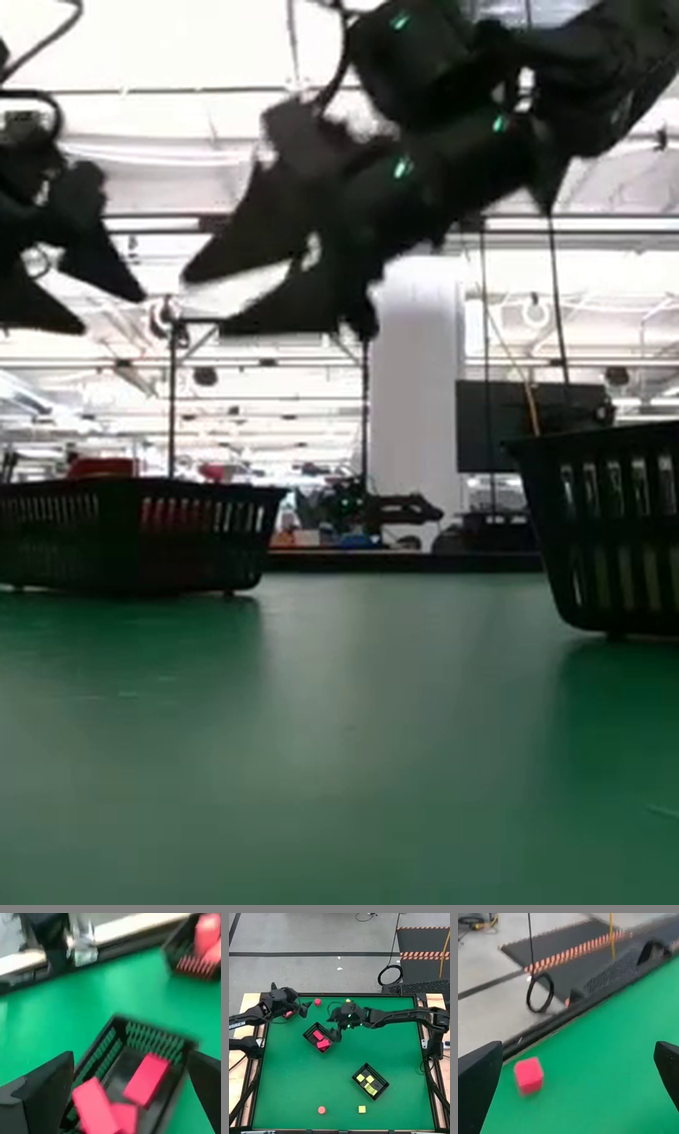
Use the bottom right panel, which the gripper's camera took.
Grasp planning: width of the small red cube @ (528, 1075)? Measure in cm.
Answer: 3.7
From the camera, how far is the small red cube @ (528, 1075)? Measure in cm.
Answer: 27.9
